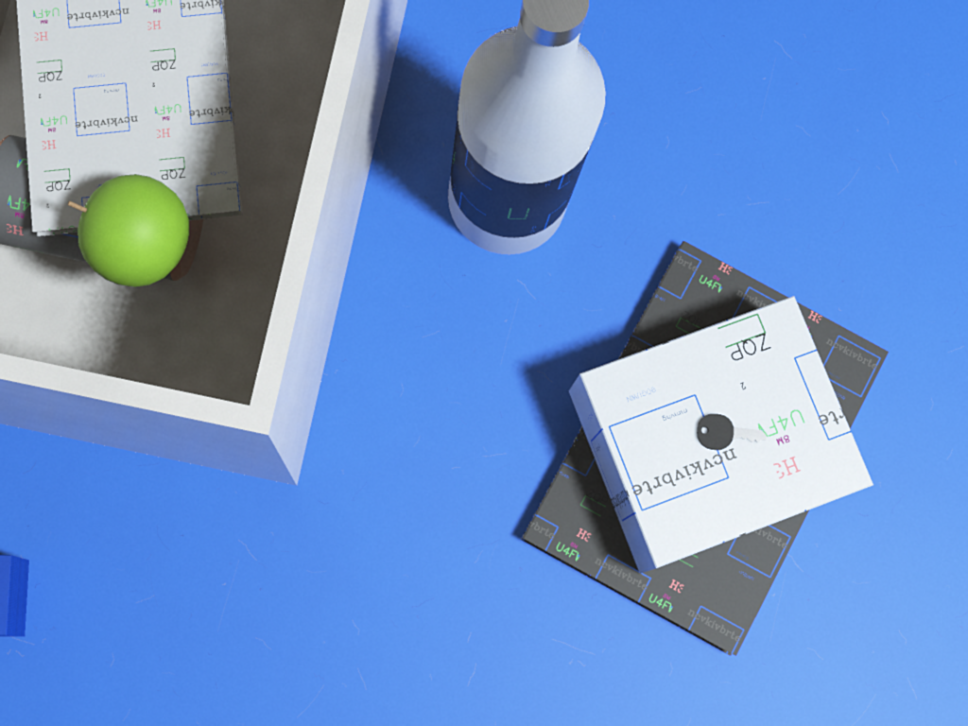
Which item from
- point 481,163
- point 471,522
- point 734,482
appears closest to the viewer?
point 481,163

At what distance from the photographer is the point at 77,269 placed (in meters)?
0.960

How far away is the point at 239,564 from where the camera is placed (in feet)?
3.065

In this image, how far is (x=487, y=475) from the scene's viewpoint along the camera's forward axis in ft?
3.127

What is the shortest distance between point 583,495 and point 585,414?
2.09 inches

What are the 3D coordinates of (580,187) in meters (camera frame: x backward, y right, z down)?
(-0.992, 0.062, -0.113)

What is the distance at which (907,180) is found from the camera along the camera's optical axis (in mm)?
1006

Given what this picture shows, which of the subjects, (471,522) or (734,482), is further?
(471,522)

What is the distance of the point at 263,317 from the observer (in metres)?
0.961

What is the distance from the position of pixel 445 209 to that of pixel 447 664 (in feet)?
0.935

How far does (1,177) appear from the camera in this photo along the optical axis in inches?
35.44

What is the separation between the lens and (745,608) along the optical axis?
93.1cm

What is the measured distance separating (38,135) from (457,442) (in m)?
0.309

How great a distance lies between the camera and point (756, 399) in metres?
0.894

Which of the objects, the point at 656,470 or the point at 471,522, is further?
the point at 471,522

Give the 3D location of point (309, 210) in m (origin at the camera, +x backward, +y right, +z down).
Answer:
(-0.751, -0.085, -0.074)

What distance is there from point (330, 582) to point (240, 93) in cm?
31.7
